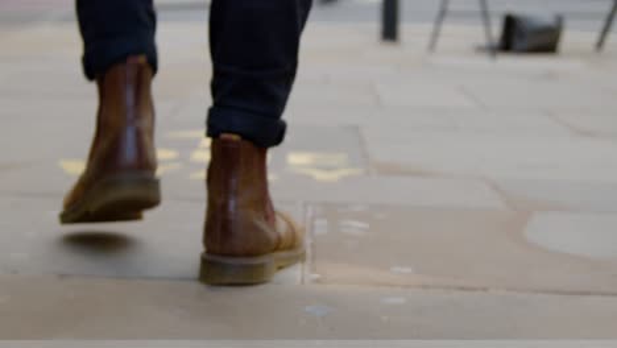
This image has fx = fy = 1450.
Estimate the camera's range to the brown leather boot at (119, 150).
about 6.5 ft

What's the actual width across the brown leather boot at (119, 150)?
about 0.3 ft

